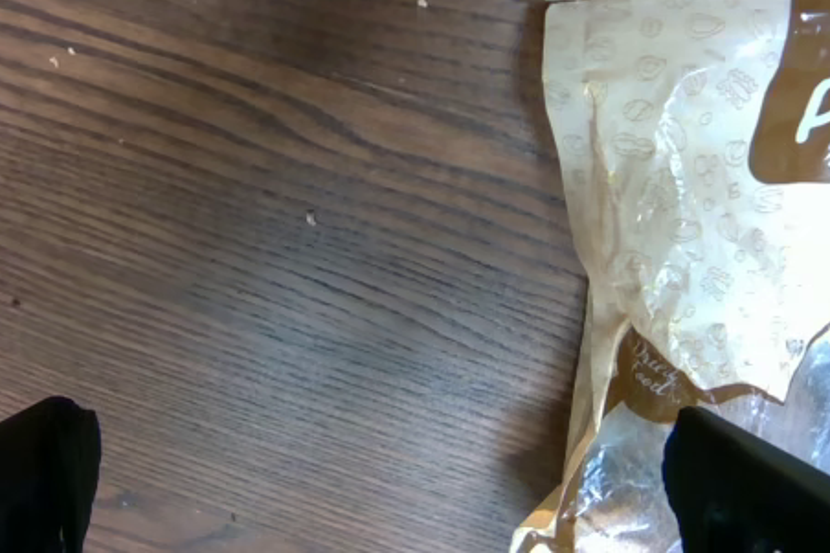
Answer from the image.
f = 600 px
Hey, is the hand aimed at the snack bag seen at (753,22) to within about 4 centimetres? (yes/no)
no

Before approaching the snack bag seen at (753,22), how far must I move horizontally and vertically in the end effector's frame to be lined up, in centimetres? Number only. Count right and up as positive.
7.2, 5.7

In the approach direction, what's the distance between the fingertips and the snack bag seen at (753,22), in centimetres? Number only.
4.5

